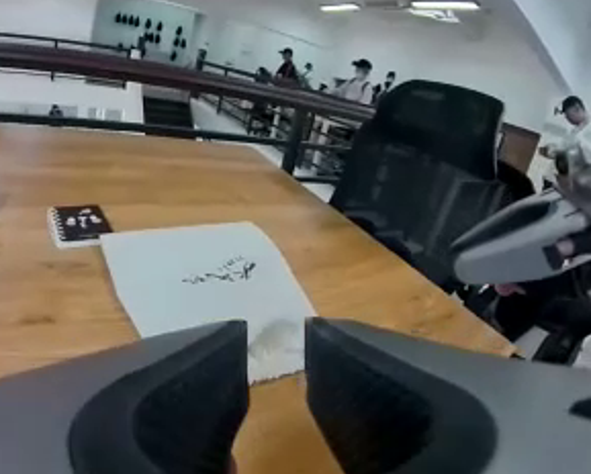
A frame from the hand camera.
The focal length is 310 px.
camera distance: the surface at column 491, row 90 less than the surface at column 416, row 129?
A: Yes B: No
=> B
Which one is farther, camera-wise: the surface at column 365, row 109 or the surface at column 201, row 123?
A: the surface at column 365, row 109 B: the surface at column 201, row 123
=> B
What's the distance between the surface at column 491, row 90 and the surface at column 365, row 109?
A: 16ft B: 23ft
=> A
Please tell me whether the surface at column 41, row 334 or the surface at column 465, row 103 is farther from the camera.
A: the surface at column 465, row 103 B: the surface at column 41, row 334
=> A
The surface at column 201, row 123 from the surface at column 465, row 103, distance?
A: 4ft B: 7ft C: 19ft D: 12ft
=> C
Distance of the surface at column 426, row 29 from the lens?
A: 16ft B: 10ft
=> A
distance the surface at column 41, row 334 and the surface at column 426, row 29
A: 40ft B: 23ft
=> B
